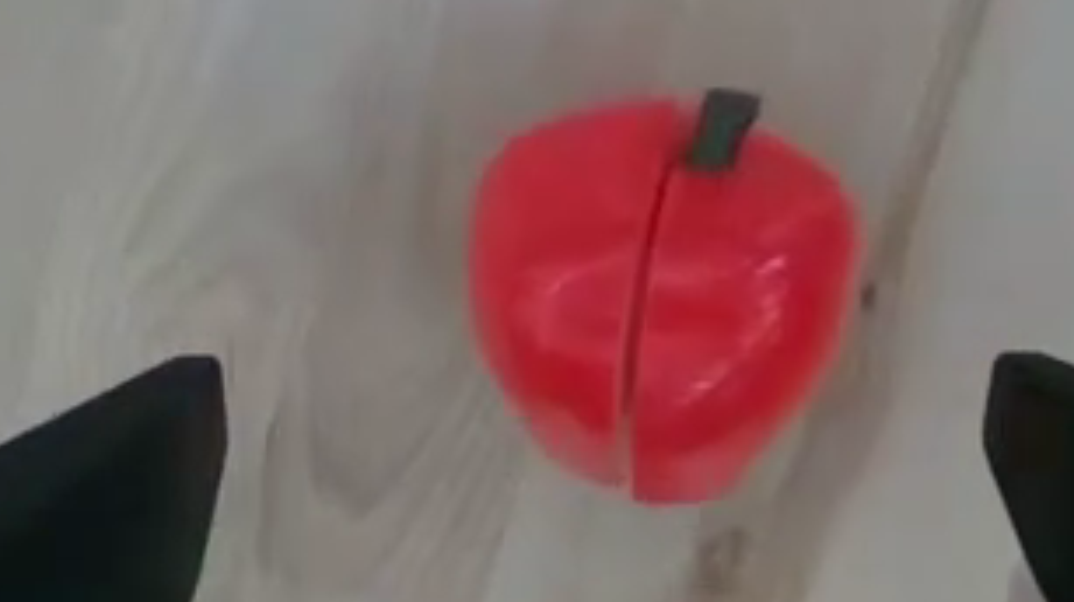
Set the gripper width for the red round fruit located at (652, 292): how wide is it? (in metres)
0.056 metres

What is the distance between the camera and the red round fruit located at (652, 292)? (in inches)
5.9 inches

